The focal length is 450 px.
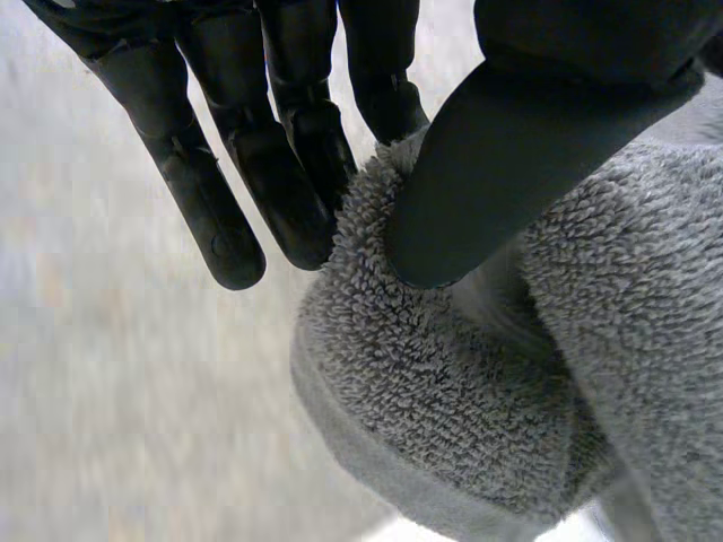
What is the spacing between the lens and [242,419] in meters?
0.576

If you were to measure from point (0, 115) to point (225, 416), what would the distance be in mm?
469

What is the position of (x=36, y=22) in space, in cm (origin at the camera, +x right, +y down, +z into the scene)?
(-43.2, -33.6, 58.5)

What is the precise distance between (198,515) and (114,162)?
46.4cm

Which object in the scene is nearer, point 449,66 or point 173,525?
point 173,525

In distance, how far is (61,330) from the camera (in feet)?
1.716

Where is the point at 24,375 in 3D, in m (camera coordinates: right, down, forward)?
(-0.385, 0.115, 0.500)

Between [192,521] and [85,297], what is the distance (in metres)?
0.301

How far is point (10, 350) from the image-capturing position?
0.500m

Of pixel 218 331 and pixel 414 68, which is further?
pixel 414 68

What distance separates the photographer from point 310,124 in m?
0.141

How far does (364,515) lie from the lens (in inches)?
23.90

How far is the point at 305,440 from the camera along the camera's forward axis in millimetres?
601

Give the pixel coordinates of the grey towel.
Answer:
(453,395)

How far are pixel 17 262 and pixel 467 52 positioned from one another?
0.827m

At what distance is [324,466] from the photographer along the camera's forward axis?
1.974ft

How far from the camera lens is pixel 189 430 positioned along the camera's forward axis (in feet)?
1.804

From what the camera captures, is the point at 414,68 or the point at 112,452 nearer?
the point at 112,452
